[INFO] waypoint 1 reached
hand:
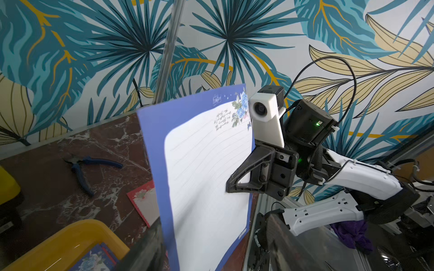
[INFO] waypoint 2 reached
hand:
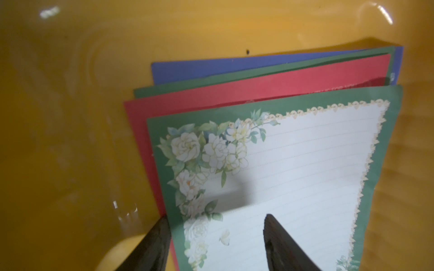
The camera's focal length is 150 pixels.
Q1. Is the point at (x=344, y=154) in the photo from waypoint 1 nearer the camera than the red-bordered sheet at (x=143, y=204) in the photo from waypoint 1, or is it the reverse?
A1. The red-bordered sheet at (x=143, y=204) in the photo from waypoint 1

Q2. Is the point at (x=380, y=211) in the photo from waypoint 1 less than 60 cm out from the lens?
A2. Yes

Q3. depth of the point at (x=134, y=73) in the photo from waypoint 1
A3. 67.4 cm

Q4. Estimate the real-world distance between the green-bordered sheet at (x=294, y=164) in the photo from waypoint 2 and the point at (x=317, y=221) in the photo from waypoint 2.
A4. 6.3 cm

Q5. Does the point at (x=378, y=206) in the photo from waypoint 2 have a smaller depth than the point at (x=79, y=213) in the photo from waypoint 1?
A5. Yes

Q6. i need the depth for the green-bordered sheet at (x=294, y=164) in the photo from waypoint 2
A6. 10.8 cm

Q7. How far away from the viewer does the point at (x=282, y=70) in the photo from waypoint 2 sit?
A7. 9.0 cm

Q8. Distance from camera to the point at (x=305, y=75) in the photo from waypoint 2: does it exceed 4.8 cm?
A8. Yes

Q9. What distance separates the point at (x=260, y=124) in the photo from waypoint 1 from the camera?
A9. 22.5 cm

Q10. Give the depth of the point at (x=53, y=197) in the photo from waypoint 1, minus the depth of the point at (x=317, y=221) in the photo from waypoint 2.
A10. 26.2 cm

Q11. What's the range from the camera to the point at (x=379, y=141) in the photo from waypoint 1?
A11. 57.2 cm

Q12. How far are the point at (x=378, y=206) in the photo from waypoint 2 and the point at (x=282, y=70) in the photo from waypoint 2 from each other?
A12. 15.4 cm

